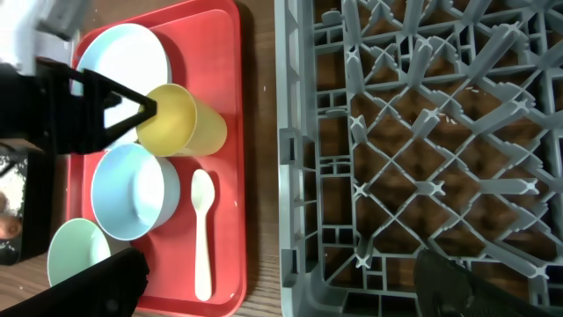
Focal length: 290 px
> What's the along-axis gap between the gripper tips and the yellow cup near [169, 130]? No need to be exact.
9 inches.
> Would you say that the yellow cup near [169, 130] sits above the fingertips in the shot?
Yes.
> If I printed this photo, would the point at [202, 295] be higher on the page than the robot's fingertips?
No.
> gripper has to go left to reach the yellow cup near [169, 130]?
Yes.
